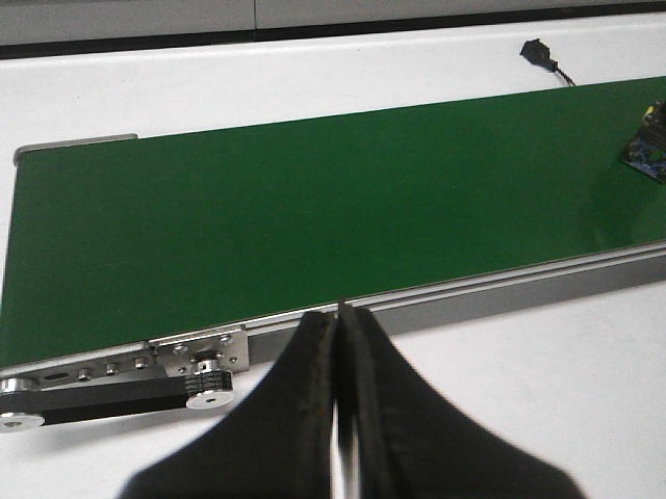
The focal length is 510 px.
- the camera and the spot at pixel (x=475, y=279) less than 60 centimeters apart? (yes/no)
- Yes.
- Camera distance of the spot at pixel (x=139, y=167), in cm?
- 34.3 centimeters.
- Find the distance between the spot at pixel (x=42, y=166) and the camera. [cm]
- 33.7 centimeters.
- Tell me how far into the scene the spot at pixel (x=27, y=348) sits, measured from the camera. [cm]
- 27.1 centimeters.
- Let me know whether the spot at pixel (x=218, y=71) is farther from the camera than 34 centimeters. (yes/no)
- Yes.
